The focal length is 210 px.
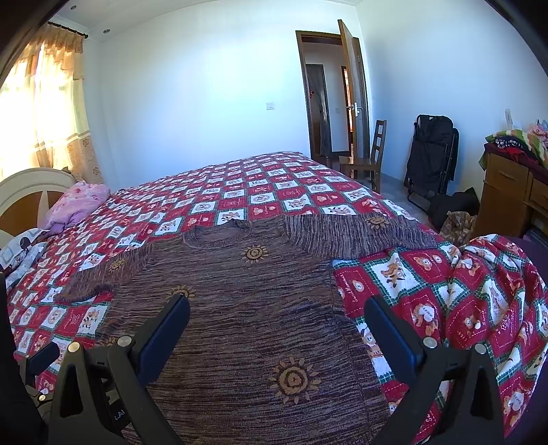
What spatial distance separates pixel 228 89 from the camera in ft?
6.327

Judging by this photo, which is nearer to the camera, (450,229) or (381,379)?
(381,379)

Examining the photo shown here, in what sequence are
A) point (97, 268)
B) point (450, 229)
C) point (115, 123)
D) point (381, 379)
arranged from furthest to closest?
1. point (115, 123)
2. point (450, 229)
3. point (97, 268)
4. point (381, 379)

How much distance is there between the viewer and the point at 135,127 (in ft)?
5.637

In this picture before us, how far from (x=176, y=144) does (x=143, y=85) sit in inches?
34.43

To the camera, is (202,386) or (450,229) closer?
(202,386)

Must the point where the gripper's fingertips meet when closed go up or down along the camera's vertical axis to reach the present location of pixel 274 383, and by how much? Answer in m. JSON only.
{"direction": "down", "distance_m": 0.141}

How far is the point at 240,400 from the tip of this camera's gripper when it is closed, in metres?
0.173

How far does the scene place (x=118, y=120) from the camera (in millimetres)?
1601

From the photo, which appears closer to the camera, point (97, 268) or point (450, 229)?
point (97, 268)

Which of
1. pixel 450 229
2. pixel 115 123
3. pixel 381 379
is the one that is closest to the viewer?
pixel 381 379

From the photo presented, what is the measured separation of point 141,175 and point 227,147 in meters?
1.042

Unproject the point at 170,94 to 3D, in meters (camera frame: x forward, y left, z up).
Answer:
(1.712, 1.133, 1.536)

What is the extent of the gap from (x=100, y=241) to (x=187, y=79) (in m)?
2.046

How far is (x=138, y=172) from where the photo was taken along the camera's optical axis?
6.358ft

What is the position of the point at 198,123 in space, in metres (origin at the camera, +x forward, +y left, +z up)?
(1.978, 0.830, 1.237)

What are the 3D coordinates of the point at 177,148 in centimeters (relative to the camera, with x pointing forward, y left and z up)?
(200.7, 106.4, 96.4)

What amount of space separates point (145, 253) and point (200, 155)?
1950 millimetres

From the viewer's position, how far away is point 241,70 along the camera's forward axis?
1869 mm

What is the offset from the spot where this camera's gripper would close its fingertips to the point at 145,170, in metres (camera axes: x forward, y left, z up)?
(1.839, 1.442, 0.770)

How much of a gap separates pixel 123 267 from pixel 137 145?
2.073 m

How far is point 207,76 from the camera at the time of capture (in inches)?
69.49

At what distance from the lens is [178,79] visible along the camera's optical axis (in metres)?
1.660

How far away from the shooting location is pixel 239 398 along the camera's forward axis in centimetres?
19.3

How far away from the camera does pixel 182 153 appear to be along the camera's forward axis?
6.721 feet

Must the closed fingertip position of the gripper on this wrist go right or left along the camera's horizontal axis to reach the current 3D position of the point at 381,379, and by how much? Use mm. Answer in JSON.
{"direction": "right", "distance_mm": 126}

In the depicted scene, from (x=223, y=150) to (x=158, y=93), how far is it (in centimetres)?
106.5
